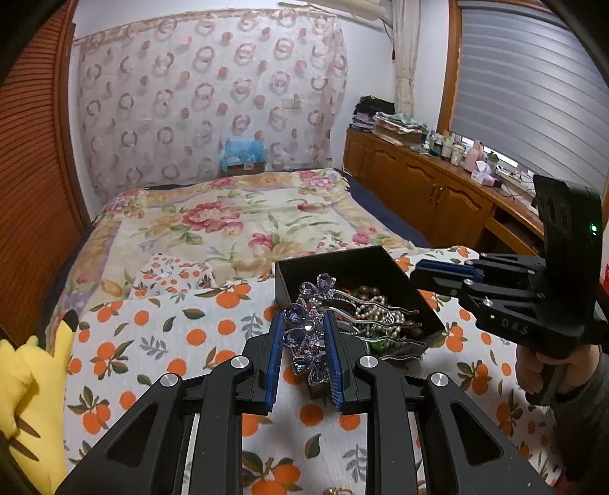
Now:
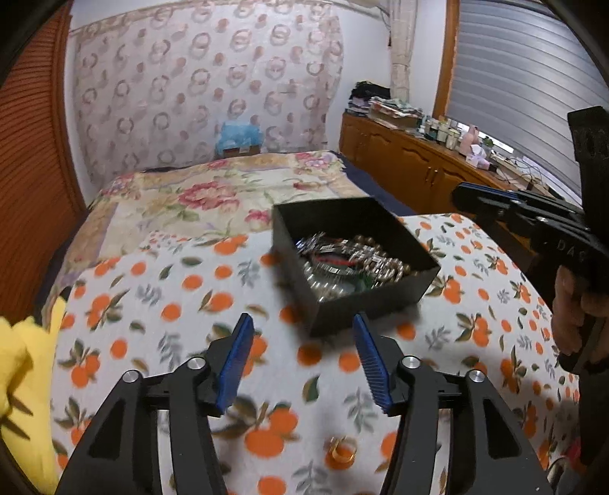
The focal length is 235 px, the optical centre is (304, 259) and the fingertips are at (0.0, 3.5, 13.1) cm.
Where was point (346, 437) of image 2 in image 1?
[344, 486]
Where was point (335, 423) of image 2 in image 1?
[334, 475]
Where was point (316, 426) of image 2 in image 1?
[316, 478]
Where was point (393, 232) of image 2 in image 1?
[398, 284]
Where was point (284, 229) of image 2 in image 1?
[285, 286]
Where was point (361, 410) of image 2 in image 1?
[358, 463]
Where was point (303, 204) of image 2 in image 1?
[306, 257]
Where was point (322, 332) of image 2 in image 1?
[324, 392]
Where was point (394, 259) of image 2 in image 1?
[398, 311]
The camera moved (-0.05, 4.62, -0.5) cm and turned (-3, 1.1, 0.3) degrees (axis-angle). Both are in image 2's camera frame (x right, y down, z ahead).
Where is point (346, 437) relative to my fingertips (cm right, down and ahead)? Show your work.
In image 1: (344, 486)
Lens distortion: too large to triangulate
Estimated depth ≈ 13.3 cm
Right of the camera ≈ 3.1 cm
Down from the camera ≈ 13.0 cm
From the fingertips = (right, down, depth) − fingertips = (3.1, 13.0, 13.3) − (0.0, 3.5, 13.1) = (3.1, 9.5, 0.2) cm
Is that point where the fingertips would close? no
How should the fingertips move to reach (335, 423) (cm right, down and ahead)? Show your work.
In image 1: (334, 475)
Lens distortion: too large to triangulate
Estimated depth ≈ 14.1 cm
Right of the camera ≈ 2.3 cm
Down from the camera ≈ 12.1 cm
From the fingertips = (right, down, depth) − fingertips = (2.3, 12.1, 14.1) − (0.0, 3.5, 13.1) = (2.3, 8.6, 1.0) cm
Is that point where the fingertips would close? no
